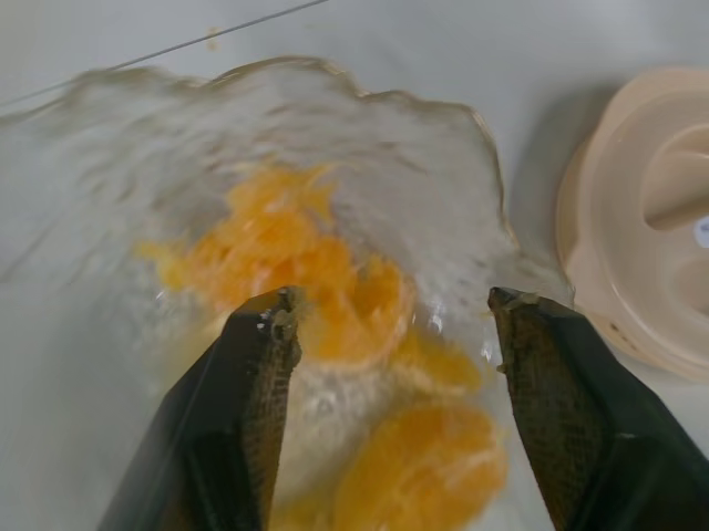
I want to know how far the orange segments at (x=332, y=288) is from the camera.
Answer: 5.8 inches.
Compute the depth of the surface at (x=640, y=103) in camera coordinates.
Answer: 6.7 inches.
What's the spatial distance between the orange segments at (x=332, y=288) and the surface at (x=227, y=208)?
Answer: 1.7 inches.
How far back from the lens is the surface at (x=573, y=106)?
Answer: 7.3 inches.
Next, the distance between the surface at (x=331, y=285) and the surface at (x=432, y=456).
Answer: 2.5 inches.
What's the camera's distance to the surface at (x=227, y=208)?
Answer: 5.3 inches.
